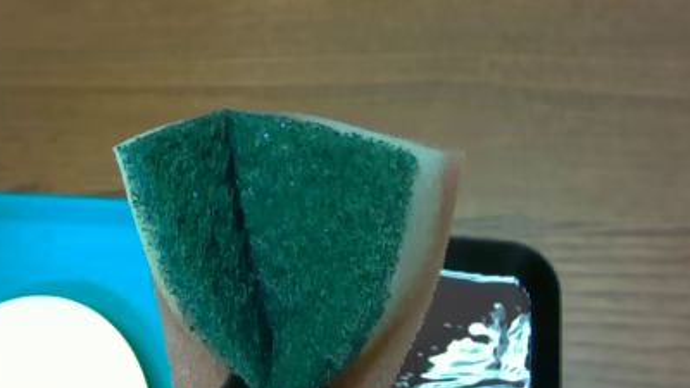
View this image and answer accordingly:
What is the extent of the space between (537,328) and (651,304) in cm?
6.4

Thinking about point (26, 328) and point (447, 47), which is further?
point (447, 47)

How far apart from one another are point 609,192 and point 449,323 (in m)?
0.13

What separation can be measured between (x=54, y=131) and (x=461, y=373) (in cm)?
35.6

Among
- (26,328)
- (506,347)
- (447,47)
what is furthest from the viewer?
(447,47)

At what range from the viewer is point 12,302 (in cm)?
34.8

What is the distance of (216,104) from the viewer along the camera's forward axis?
1.390 ft

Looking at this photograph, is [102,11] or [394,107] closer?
[394,107]

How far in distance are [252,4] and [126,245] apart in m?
0.23

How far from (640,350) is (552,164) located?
11.8cm

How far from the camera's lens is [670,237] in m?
0.35

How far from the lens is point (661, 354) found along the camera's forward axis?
320 mm

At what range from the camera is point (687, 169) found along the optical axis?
361 mm

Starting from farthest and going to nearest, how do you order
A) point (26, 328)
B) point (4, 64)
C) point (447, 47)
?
point (4, 64) → point (447, 47) → point (26, 328)

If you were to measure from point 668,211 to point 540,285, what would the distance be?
9.8cm

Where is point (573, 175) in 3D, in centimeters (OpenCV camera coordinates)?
(14.0, -1.2, 36.8)

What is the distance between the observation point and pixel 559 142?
1.242 ft

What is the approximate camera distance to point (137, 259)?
0.37 metres

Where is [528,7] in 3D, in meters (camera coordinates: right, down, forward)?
(0.131, -0.135, 0.425)

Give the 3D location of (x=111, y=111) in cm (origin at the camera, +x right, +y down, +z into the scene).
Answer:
(-19.0, -6.7, 43.4)

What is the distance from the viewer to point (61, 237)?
38.7 cm

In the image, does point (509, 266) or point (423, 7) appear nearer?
point (509, 266)

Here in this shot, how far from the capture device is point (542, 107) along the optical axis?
1.280 ft
